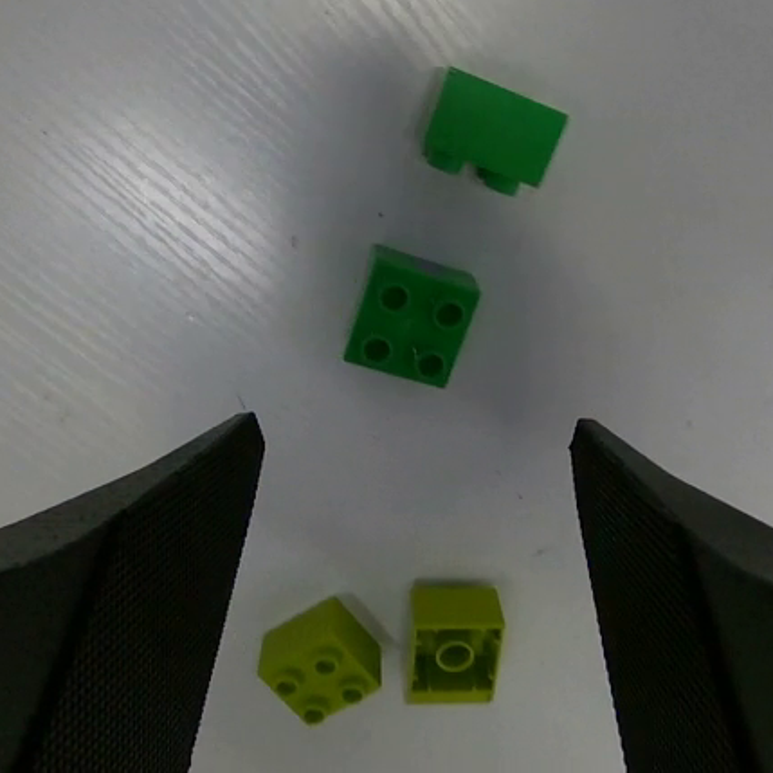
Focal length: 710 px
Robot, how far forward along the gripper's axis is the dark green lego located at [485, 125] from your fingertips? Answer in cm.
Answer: 6.8 centimetres
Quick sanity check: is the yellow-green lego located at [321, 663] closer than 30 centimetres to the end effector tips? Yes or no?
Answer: Yes
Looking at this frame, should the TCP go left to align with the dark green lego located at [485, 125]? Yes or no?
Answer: No
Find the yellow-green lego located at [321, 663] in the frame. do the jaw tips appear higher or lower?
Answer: Higher
